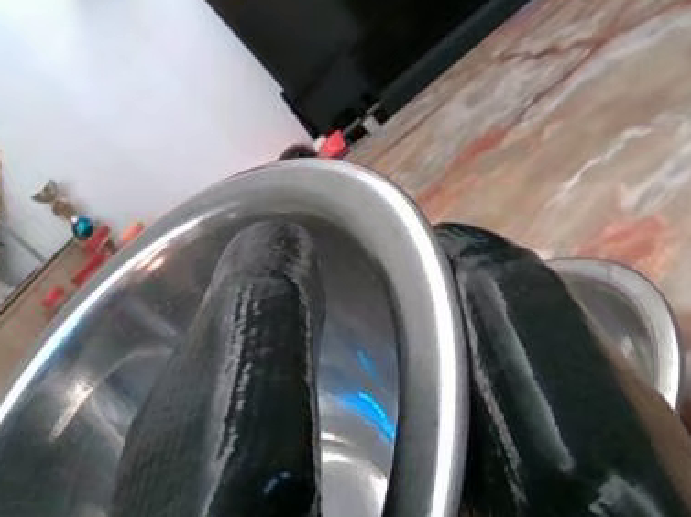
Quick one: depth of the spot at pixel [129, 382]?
15.6 cm
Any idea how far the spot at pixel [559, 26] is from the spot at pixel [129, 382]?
58.2 cm
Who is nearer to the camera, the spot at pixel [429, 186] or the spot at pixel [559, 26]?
The spot at pixel [429, 186]
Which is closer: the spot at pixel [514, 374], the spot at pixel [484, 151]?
The spot at pixel [514, 374]
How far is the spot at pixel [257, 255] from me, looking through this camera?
8.7 cm
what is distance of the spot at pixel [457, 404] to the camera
6.9 cm
